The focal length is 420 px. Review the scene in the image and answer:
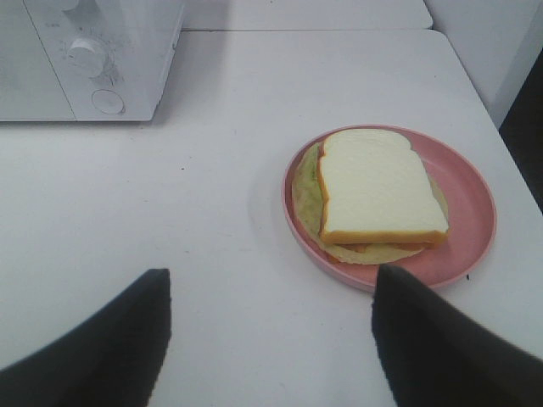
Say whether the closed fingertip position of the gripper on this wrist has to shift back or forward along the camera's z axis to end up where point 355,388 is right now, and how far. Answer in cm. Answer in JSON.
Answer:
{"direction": "forward", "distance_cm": 21.7}

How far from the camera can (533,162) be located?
1.983 feet

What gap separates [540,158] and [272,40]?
429 mm

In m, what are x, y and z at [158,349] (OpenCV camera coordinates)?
(-0.028, 0.041, 0.107)

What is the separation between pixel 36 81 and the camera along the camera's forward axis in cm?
47.3

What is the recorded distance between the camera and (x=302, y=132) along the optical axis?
0.54 metres

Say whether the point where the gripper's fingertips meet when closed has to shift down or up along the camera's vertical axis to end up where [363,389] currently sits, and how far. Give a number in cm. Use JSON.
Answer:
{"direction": "down", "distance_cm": 12.8}

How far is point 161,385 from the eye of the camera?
1.114 ft

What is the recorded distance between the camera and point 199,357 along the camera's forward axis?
353 mm

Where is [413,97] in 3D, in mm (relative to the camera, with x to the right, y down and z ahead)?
(194, -123, 582)

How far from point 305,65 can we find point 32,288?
451mm

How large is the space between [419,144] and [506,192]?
10.6cm

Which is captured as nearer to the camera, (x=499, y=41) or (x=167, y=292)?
(x=167, y=292)

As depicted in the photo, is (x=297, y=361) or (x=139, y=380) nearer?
(x=139, y=380)

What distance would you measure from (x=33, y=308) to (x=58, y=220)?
98 mm

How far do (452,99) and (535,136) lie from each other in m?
0.12

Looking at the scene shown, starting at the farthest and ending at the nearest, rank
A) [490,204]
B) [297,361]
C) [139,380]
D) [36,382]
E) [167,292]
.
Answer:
[490,204] > [297,361] > [167,292] > [139,380] > [36,382]

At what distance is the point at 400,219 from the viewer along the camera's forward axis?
14.98 inches

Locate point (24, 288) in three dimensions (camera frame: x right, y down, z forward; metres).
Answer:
(-0.227, 0.093, 0.394)

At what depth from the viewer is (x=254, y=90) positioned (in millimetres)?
592

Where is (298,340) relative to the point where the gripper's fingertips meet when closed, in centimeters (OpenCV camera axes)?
(2.3, 9.9, 24.2)

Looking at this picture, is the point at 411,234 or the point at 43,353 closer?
the point at 43,353

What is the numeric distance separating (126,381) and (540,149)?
65.2 centimetres

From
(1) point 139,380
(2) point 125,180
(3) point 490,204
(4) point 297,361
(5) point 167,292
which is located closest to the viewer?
(1) point 139,380

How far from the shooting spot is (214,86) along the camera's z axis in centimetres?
59.6

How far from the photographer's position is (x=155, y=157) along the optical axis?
1.659ft

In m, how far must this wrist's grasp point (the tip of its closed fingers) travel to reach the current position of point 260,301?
0.28
